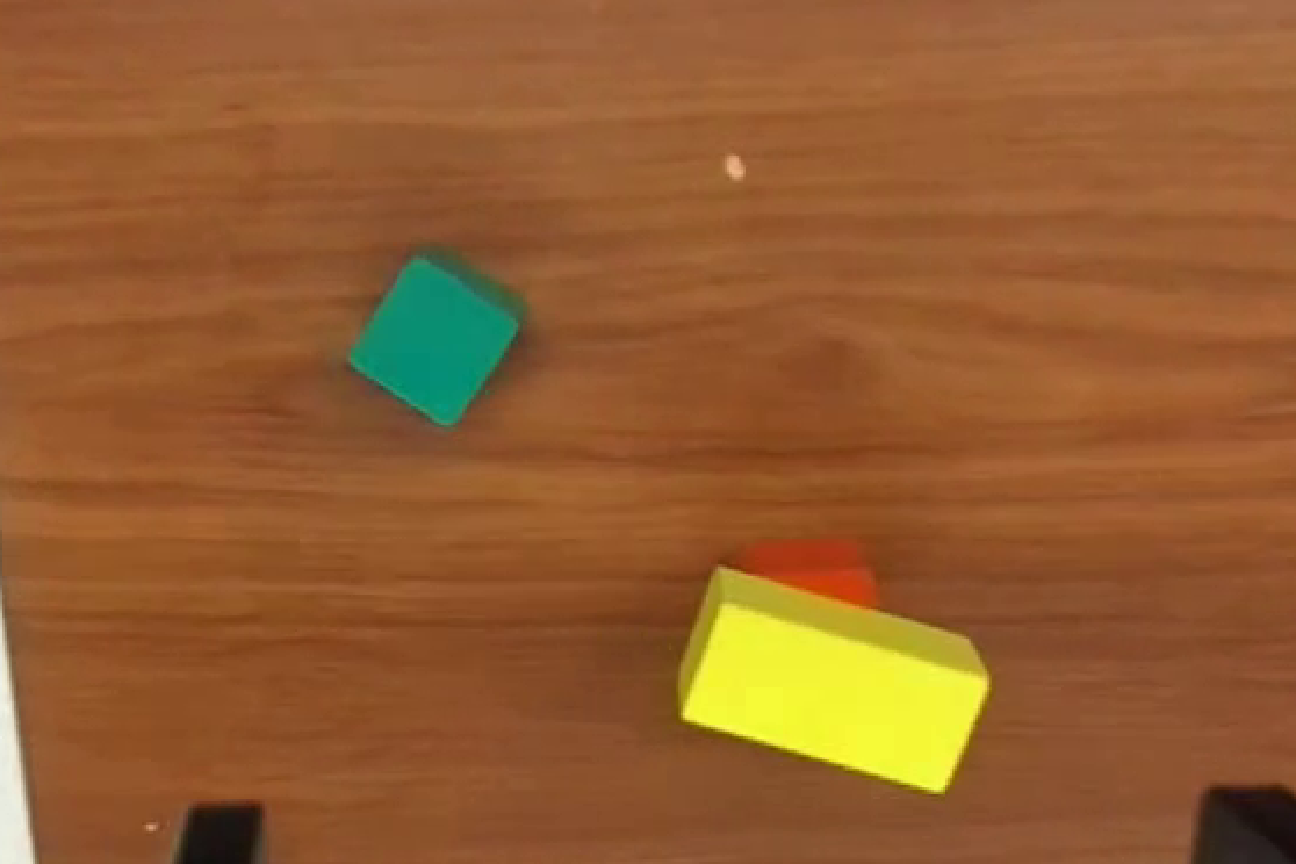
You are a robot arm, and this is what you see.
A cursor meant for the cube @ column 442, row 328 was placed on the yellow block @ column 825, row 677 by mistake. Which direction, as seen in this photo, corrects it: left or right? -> Left
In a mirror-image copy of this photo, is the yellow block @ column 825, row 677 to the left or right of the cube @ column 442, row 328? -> Left
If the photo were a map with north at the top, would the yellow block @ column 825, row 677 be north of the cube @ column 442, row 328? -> No
